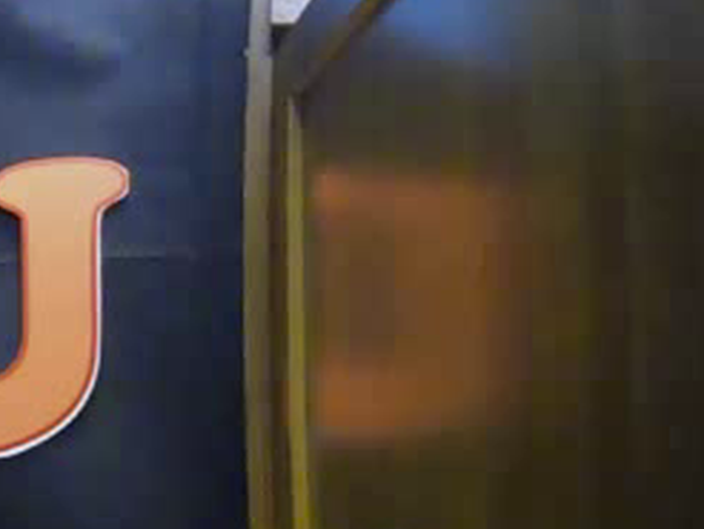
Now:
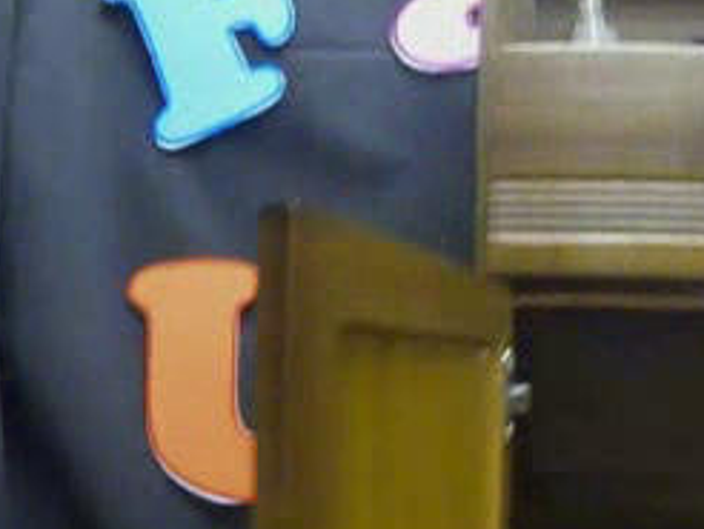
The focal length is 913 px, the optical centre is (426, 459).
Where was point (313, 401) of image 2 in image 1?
moved
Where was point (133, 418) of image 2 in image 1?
out of view
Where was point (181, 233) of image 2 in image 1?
out of view
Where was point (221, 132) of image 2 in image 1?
out of view
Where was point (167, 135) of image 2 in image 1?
out of view
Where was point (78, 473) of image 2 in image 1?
out of view
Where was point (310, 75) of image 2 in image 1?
out of view
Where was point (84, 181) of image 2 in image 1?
out of view
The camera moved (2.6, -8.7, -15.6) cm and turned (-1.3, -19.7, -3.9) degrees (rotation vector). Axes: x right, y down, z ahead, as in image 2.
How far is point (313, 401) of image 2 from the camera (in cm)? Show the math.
In image 1: it moved, so can't triangulate
Depth by eye ≈ 24.7 cm
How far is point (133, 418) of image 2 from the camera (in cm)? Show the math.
In image 1: out of view, so can't triangulate
Depth by eye ≈ 96.6 cm
